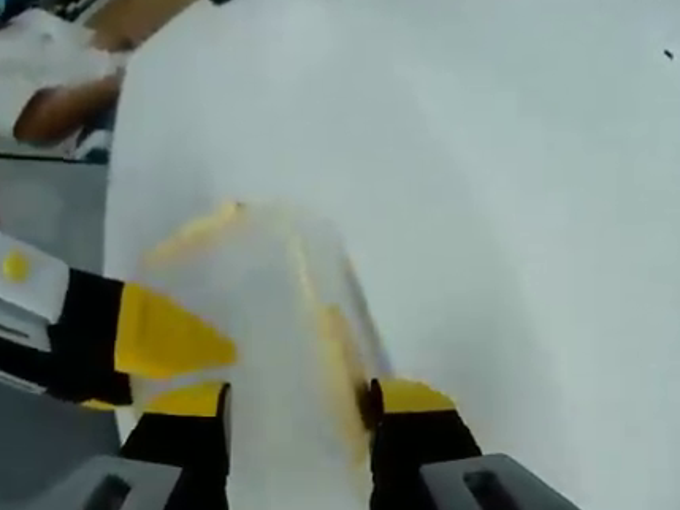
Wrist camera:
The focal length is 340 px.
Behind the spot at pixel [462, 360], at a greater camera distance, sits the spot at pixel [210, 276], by 6.7 cm.
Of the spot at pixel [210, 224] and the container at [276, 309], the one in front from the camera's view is the container at [276, 309].
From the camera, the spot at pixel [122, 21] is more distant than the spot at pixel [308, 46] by 95.8 cm.
